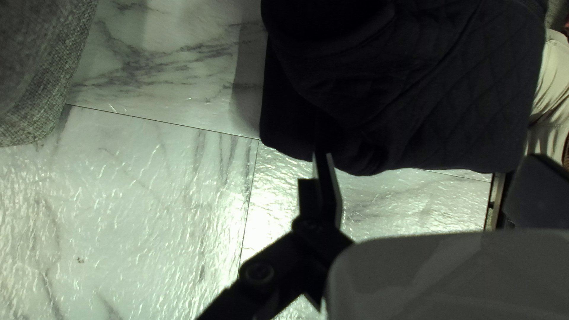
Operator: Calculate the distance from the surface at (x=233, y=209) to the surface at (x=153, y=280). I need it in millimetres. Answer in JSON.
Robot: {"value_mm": 75}
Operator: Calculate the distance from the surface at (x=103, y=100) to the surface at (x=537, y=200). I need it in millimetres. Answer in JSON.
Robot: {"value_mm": 239}
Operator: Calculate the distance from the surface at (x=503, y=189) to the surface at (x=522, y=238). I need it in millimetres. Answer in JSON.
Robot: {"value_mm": 393}
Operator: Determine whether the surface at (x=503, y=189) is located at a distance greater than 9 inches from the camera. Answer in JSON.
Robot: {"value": true}
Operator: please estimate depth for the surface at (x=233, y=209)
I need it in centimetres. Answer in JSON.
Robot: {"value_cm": 25.2}
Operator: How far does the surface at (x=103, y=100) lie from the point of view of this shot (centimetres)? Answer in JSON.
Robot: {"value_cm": 20.6}
